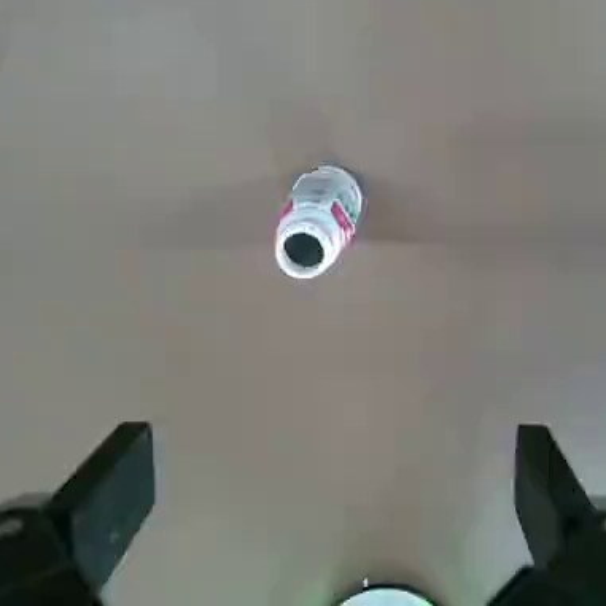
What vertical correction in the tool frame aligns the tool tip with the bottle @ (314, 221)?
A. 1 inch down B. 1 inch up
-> B
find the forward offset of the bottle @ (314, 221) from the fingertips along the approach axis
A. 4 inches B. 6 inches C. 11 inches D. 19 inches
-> C
